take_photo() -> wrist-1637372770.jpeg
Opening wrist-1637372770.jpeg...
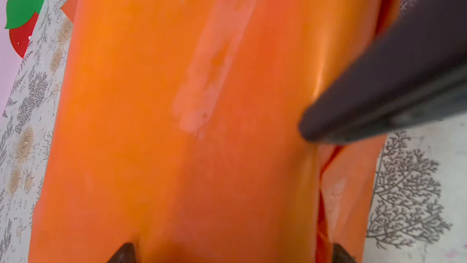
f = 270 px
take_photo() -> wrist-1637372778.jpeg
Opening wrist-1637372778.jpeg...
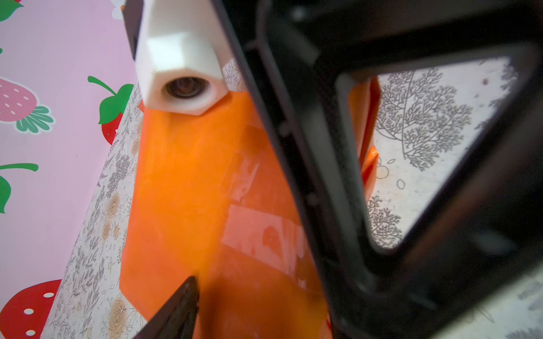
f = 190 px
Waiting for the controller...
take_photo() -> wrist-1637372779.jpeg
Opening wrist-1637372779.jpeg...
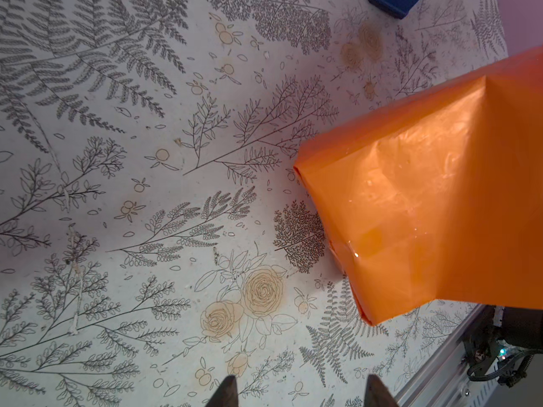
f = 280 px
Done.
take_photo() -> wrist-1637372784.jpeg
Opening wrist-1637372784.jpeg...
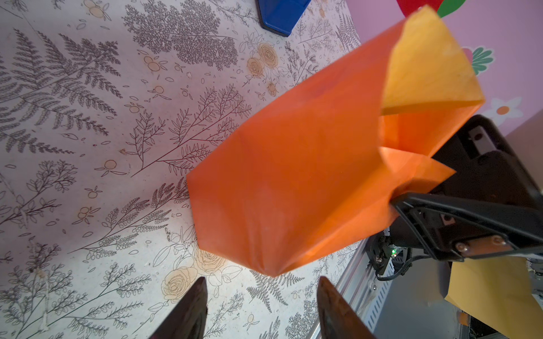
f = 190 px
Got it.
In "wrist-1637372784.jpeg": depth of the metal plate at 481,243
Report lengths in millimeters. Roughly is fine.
It's 137 mm away.
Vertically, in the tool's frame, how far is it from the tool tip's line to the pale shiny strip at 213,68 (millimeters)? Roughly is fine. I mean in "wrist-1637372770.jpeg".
That's 53 mm up, gripper frame.
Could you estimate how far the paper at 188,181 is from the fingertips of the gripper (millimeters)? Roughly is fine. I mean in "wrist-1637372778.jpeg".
Distance is 68 mm.
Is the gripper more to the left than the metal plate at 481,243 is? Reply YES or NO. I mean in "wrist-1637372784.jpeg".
YES
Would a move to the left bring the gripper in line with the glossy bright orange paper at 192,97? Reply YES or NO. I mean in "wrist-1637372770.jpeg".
YES
